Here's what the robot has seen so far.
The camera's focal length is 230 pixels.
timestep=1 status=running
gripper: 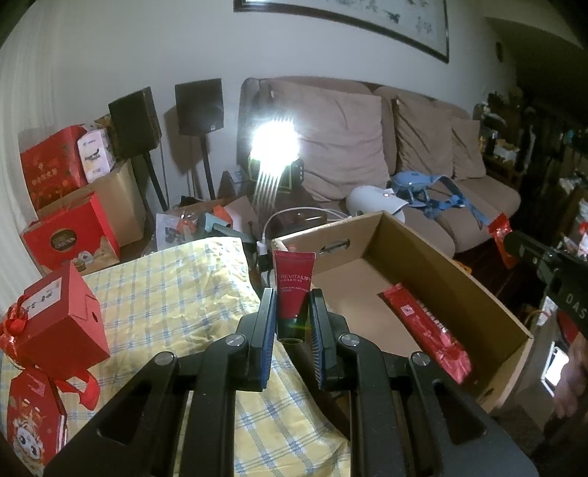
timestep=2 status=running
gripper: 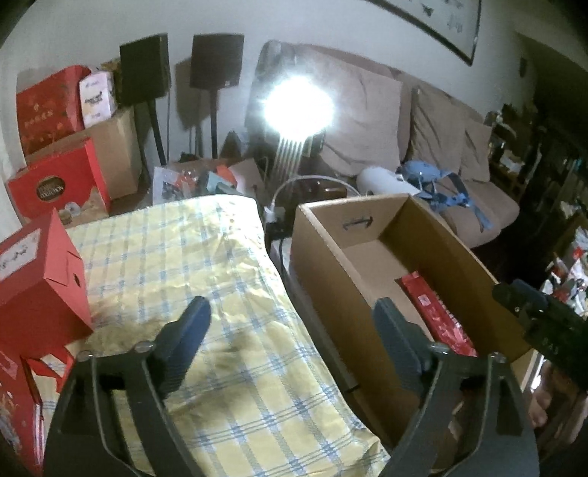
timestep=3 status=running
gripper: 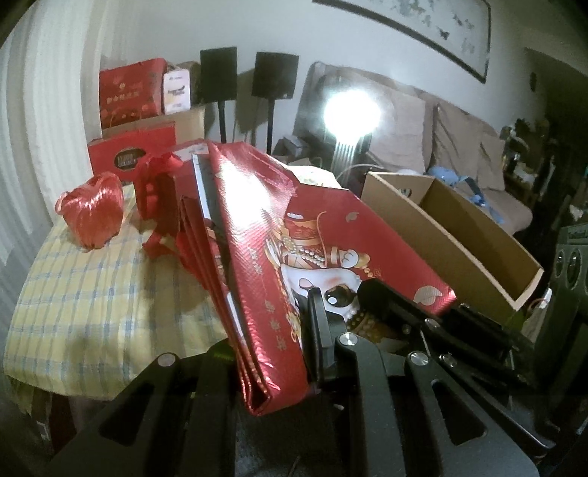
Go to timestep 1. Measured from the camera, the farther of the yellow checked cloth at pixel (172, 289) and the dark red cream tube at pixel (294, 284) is the yellow checked cloth.
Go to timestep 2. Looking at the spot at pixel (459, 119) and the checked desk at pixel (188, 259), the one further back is the spot at pixel (459, 119).
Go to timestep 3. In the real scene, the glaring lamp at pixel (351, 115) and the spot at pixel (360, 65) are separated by 28 in, point to point.
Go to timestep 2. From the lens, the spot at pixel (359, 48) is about 34 in away.
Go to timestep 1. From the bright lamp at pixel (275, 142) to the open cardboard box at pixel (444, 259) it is 19 in.
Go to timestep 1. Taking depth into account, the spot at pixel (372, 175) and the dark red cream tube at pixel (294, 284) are 37 in apart.
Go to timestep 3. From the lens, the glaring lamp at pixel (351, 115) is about 26 in away.
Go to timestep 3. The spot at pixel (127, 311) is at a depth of 7 in.
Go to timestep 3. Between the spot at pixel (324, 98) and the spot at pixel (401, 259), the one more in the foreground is the spot at pixel (401, 259).
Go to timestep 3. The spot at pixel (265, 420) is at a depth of 6 in.
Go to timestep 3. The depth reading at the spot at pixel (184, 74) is 23 in.
